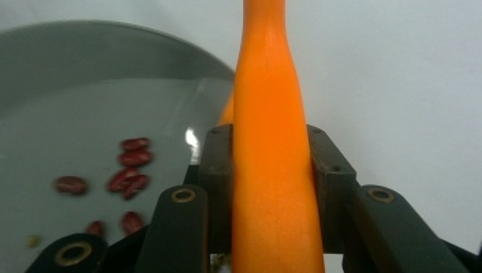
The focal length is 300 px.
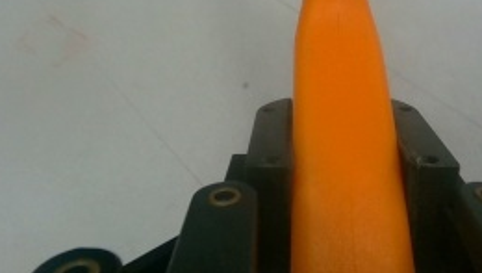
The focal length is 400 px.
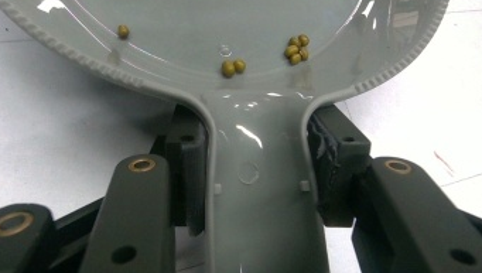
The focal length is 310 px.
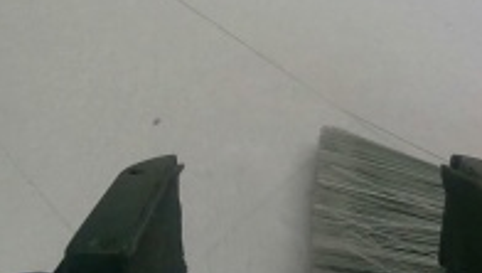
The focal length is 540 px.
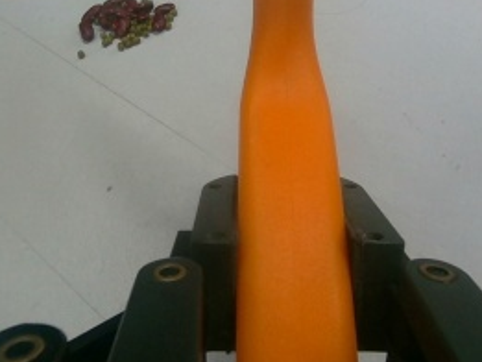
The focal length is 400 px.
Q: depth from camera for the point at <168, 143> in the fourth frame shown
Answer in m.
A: 0.183
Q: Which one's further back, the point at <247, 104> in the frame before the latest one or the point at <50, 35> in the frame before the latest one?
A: point at <50, 35> in the frame before the latest one
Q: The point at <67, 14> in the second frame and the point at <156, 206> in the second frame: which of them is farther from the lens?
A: point at <67, 14> in the second frame
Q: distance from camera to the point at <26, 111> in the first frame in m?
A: 0.167
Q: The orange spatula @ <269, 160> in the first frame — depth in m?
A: 0.085
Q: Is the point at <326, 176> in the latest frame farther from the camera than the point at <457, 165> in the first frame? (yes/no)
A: No.
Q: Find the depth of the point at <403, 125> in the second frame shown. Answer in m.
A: 0.089
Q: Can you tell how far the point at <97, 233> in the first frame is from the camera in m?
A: 0.137
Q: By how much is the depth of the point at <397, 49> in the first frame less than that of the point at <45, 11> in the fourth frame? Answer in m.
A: 0.036
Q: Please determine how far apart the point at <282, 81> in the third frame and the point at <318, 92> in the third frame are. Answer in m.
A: 0.018
